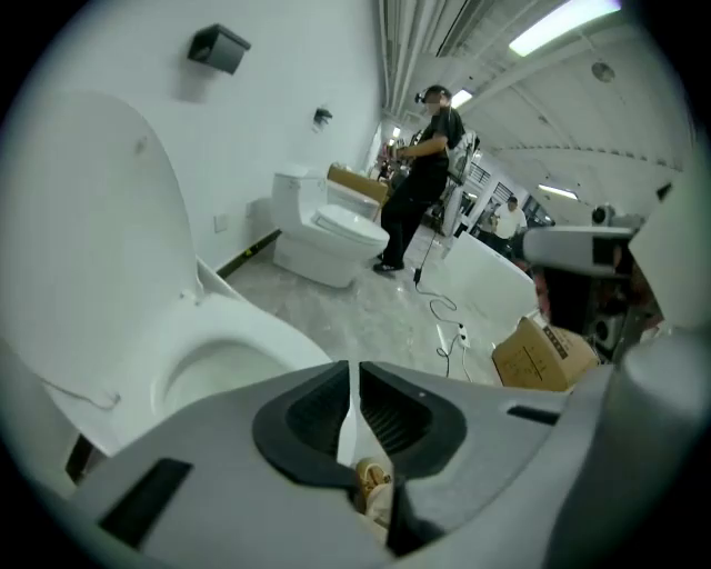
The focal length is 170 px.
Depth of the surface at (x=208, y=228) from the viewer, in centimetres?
The surface at (x=208, y=228) sits about 62.2 centimetres away.
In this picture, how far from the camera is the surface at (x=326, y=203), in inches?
Roughly 44.4 inches.
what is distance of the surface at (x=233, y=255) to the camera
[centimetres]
It's 89.7 centimetres away.
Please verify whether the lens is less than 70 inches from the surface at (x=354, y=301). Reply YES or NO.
YES.
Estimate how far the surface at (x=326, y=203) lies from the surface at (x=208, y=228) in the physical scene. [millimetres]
That's roughly 764 millimetres.
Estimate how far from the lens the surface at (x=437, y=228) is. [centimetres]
Looks like 449.8 centimetres.
